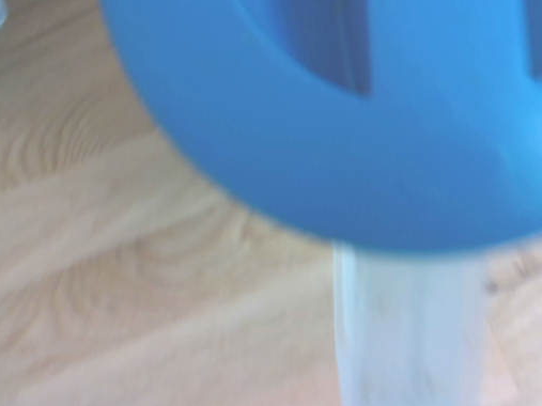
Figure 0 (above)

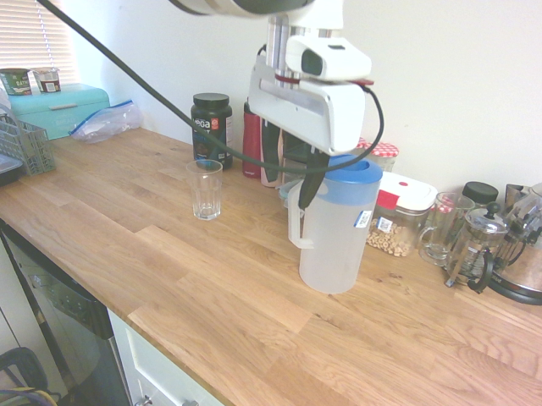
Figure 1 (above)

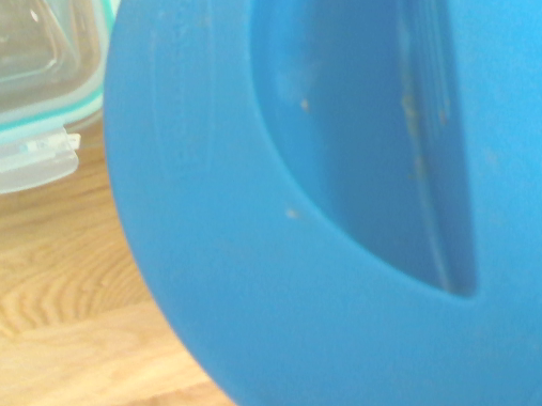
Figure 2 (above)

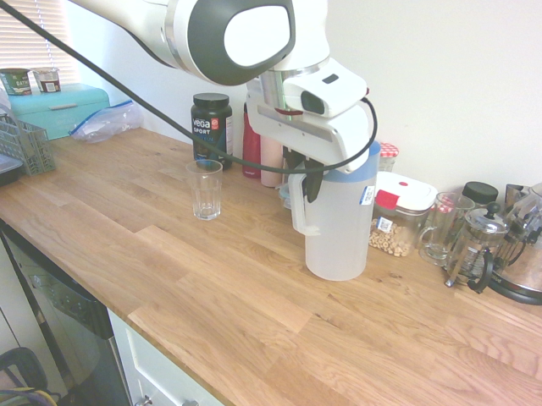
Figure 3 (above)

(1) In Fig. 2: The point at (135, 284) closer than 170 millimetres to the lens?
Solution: No
